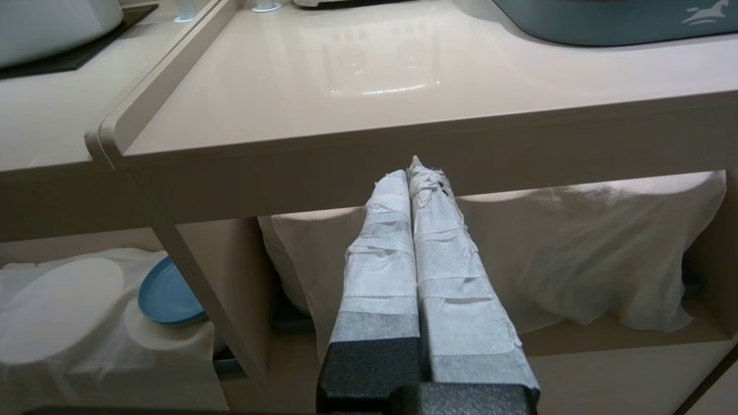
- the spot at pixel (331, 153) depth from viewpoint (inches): 15.6
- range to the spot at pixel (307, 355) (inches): 29.6
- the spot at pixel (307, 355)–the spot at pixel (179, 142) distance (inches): 19.4
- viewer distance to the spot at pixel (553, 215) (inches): 24.2
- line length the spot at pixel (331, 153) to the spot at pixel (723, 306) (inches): 31.0
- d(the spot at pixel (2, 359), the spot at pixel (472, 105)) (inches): 36.8
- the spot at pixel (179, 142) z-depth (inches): 16.0
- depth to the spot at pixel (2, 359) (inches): 29.6
